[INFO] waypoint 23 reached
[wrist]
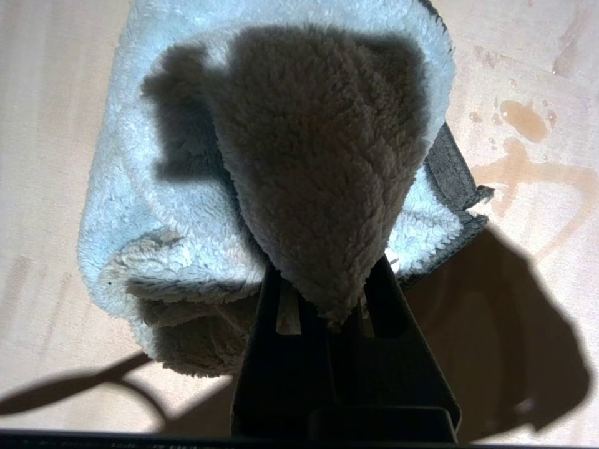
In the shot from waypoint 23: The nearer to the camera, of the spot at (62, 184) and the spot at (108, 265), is the spot at (108, 265).
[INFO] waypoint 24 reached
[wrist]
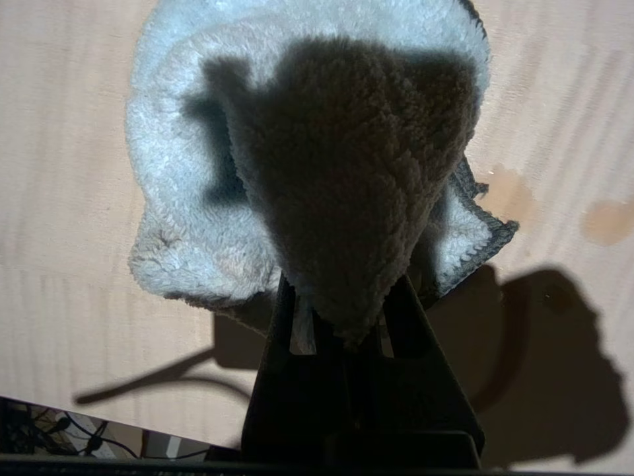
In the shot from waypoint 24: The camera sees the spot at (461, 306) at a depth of nineteen centimetres.
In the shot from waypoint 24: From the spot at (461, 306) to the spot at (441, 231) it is seven centimetres.
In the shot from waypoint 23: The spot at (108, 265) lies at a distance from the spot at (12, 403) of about ten centimetres.
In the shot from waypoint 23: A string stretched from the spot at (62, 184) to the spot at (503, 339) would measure eighteen centimetres.
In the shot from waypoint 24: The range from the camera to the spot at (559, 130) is seventeen centimetres.
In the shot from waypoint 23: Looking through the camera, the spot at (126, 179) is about eleven centimetres away.
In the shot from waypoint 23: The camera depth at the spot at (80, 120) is fourteen centimetres.
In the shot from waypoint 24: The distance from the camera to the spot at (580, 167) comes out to seventeen centimetres.
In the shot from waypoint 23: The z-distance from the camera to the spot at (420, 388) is seven centimetres.
